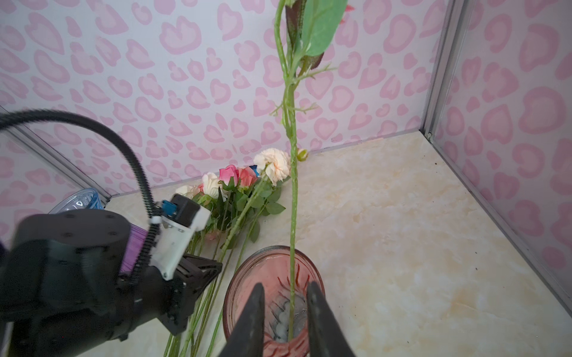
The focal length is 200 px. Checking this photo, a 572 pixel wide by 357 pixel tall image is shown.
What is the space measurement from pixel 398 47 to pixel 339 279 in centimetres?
51.6

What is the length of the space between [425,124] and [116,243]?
28.70 inches

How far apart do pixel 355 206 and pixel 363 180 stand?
0.082 metres

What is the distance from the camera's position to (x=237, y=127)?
0.622m

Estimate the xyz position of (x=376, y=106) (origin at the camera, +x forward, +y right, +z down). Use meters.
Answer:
(0.577, 0.265, -0.197)

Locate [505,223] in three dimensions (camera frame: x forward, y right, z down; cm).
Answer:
(41.2, 45.7, 8.5)

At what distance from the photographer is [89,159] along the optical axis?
70.4 centimetres

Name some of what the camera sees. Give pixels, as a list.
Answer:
- long stem [294,185]

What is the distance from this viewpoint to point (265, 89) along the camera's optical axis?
1.793 ft

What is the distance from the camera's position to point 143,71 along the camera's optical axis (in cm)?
51.8

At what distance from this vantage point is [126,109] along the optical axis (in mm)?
582

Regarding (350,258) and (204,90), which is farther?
(204,90)

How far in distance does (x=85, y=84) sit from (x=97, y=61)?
82 mm

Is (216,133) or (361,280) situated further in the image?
(216,133)

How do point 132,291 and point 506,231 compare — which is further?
point 506,231

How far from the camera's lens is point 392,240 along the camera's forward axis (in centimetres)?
40.3

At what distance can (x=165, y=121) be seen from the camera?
2.001 feet

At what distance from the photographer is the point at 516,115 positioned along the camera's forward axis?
14.38 inches
